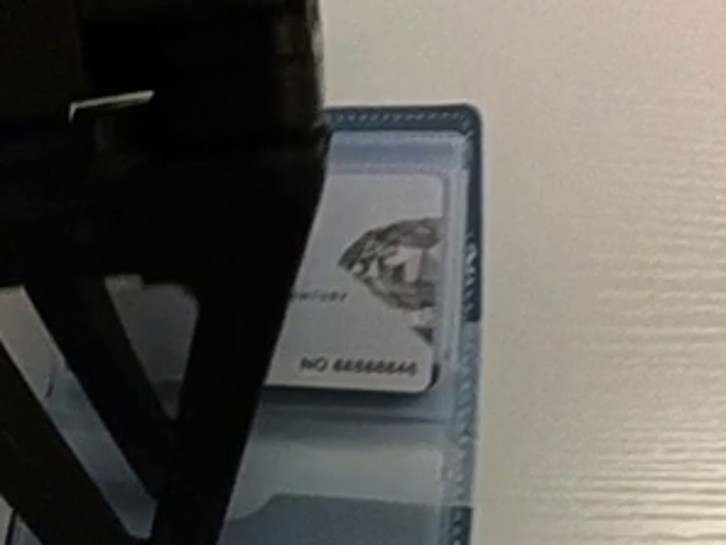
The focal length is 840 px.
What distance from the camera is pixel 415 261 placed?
18.9cm

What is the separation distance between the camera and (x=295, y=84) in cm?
9.3

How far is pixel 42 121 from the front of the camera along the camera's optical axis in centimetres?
8.4

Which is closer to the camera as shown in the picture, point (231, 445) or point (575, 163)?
point (231, 445)

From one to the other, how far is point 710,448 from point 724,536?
19mm

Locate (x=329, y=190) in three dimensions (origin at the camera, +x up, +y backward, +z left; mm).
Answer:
(20, -203, 8)

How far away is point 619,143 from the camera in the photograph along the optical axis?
20.4 centimetres

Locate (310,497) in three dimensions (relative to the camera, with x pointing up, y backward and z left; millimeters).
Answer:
(-48, -174, 11)

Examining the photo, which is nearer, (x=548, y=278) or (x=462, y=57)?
(x=548, y=278)

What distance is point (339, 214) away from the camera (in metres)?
0.198

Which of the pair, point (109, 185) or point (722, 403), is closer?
point (109, 185)

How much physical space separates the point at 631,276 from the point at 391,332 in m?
0.058

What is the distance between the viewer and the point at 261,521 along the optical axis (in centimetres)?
17.3

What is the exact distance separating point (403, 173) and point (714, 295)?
8.0 centimetres

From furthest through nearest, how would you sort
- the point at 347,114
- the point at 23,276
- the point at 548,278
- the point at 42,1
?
the point at 347,114 → the point at 548,278 → the point at 23,276 → the point at 42,1

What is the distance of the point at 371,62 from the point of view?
22.5 centimetres

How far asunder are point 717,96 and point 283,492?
14.9 centimetres

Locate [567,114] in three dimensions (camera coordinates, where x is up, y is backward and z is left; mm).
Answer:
(41, -209, -53)

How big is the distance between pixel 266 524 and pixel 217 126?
0.107m

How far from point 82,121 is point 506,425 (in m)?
0.120

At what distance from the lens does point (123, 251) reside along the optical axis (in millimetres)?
94

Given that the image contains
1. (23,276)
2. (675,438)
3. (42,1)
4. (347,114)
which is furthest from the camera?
(347,114)

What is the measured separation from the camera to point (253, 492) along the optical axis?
176mm
